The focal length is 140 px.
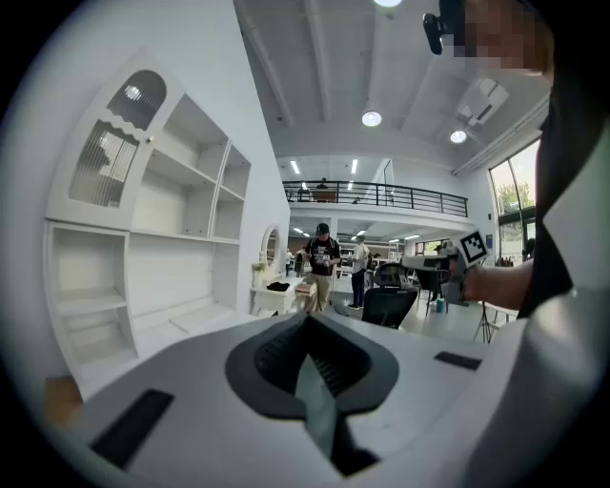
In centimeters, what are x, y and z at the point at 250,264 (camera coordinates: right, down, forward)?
(-62.1, 22.9, 154.8)

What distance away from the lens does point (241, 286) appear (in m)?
1.408

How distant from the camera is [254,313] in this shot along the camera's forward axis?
5.146 ft

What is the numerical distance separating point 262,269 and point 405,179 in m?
5.679

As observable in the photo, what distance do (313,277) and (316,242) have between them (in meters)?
0.570

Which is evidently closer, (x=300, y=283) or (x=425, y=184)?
(x=300, y=283)

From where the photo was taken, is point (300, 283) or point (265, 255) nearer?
point (265, 255)

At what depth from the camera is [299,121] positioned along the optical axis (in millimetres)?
4160

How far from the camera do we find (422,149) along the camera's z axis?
12.454ft

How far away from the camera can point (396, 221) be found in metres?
4.103

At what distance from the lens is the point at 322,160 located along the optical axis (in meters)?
5.206

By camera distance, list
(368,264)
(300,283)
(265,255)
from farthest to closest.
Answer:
(368,264)
(300,283)
(265,255)

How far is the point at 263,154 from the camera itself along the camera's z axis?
1548 mm

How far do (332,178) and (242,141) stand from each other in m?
5.099

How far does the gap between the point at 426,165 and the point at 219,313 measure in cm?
717.8

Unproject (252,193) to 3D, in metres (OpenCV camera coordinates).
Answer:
(-0.570, -0.550, 1.438)

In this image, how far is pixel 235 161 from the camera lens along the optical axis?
0.929 metres
